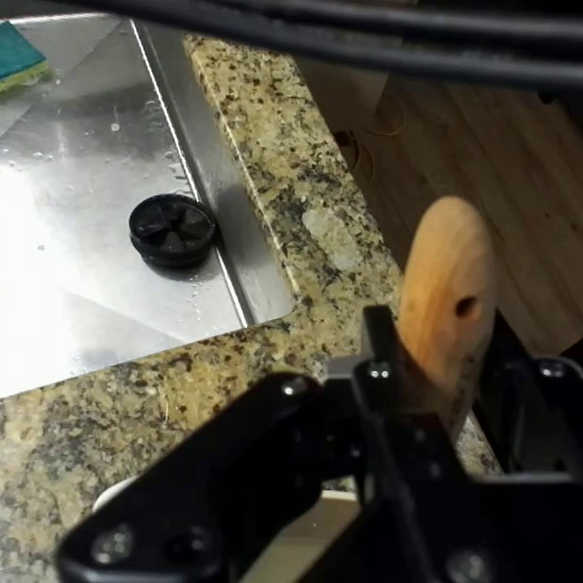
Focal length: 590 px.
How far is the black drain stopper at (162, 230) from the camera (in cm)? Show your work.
Real size ≈ 8.4 cm
Opposite edges: (129, 230), (215, 230)
Size in pixels = 215 - 129 = 86 px
Distance from the camera = focal length * real size / size in pixels = 590 * 8.4 / 86 = 57.6 cm
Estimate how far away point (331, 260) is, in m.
0.464
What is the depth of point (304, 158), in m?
0.505
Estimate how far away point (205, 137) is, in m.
0.580
